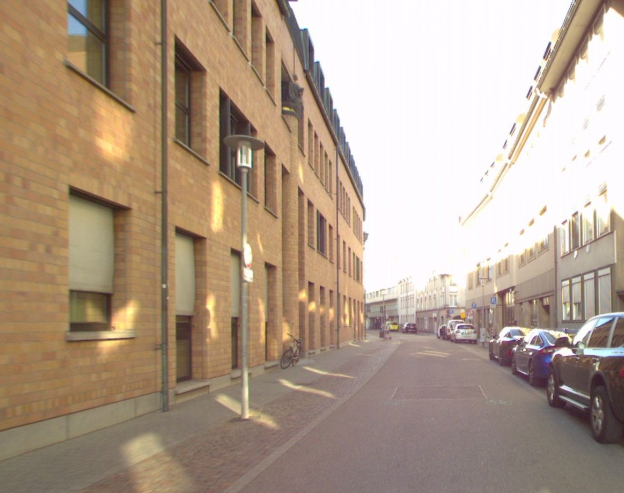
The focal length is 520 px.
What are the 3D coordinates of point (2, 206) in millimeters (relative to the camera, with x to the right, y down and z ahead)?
(-3473, -386, 7180)

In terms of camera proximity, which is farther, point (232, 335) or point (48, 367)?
point (232, 335)

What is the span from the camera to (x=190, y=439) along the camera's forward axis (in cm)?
753

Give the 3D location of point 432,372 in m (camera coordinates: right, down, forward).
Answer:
(3.62, 3.69, 14.92)

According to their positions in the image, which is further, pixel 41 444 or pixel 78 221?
pixel 78 221

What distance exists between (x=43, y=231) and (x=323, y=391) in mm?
6488

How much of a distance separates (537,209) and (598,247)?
34.2ft

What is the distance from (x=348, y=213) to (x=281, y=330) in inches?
864

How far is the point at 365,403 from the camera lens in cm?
973

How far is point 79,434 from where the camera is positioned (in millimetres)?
7999

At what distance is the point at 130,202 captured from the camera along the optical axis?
970cm

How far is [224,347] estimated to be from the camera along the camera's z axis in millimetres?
13228

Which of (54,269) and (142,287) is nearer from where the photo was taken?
(54,269)

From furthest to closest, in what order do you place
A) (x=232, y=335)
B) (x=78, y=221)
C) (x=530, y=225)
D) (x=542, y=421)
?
(x=530, y=225) > (x=232, y=335) > (x=78, y=221) > (x=542, y=421)

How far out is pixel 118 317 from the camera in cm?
959

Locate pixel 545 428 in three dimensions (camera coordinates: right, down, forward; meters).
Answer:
(3.23, 2.48, 6.48)

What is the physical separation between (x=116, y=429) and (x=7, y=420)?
1.80 m

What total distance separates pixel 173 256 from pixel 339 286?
76.6ft

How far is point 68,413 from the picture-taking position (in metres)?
7.83

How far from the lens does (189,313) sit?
1224 cm

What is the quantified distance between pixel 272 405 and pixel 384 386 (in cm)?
310

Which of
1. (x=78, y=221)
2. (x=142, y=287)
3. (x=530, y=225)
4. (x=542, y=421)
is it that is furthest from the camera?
(x=530, y=225)

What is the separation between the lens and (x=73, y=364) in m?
8.04
